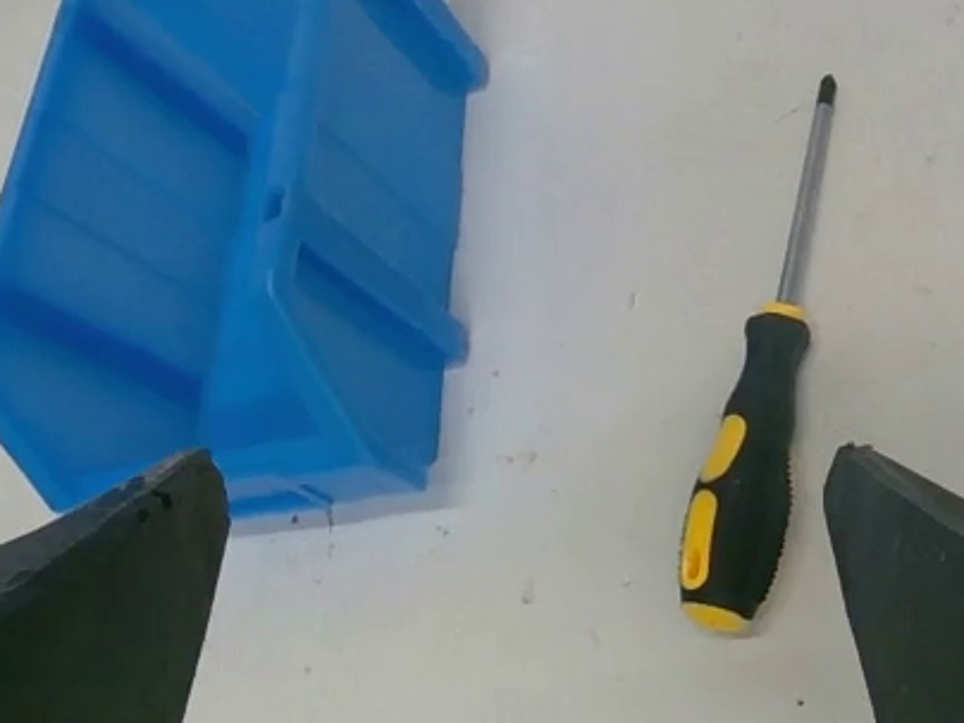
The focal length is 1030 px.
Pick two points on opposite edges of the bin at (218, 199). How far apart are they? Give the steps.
True size ~ 17.8 cm
Opposite edges: (12, 155), (462, 190)
Size in pixels = sqrt((462 - 12)**2 + (190 - 155)**2) = 451 px
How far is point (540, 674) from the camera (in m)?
0.333
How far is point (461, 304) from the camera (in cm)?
41.3
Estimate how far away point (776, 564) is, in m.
0.303
